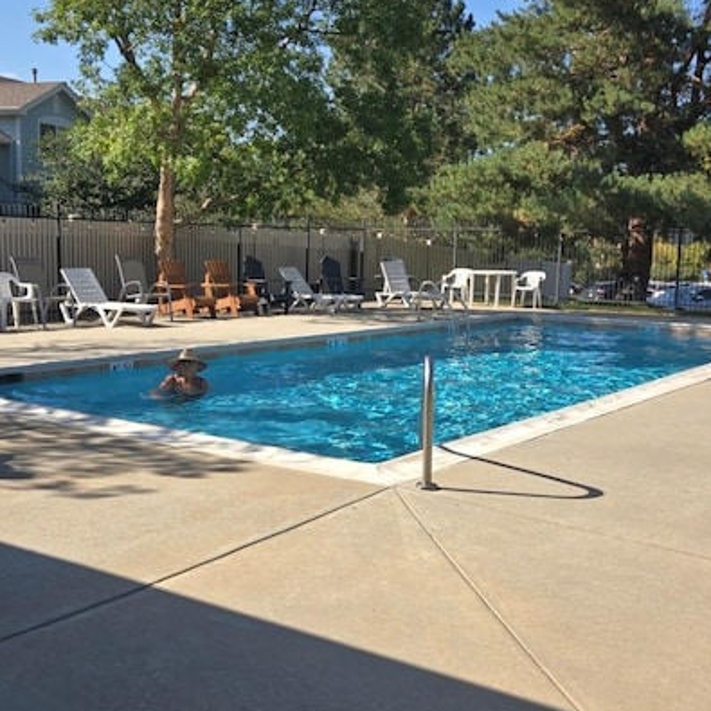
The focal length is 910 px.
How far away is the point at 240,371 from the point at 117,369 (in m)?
1.74

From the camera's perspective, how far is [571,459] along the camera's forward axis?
5899 millimetres

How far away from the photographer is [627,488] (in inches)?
205

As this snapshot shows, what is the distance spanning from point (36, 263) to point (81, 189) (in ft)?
35.1

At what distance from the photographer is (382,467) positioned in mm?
5453

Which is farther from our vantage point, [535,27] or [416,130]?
[535,27]

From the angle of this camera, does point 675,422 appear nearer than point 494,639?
No

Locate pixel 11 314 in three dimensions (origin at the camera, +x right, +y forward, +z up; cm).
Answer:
(-582, 1518, 70)

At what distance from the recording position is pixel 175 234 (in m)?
18.6

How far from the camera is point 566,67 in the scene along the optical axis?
944 inches

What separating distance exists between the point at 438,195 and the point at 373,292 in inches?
124

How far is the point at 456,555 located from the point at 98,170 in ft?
73.8

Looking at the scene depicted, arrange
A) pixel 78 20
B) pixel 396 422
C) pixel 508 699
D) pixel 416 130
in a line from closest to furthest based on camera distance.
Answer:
pixel 508 699 → pixel 396 422 → pixel 78 20 → pixel 416 130

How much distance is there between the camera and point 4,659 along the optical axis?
2801 mm

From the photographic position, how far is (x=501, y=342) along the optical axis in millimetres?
16453

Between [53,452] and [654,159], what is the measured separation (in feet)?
68.3

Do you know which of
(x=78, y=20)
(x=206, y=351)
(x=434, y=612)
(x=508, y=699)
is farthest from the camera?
(x=78, y=20)

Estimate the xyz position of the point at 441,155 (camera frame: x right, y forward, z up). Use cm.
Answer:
(320, 3402, 743)

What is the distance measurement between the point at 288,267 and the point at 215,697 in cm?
1860

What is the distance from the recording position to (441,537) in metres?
4.15

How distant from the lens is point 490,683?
2786mm

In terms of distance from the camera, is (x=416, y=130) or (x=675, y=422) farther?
(x=416, y=130)

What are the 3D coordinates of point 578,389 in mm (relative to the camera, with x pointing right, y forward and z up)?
(2922, 11958, -451)
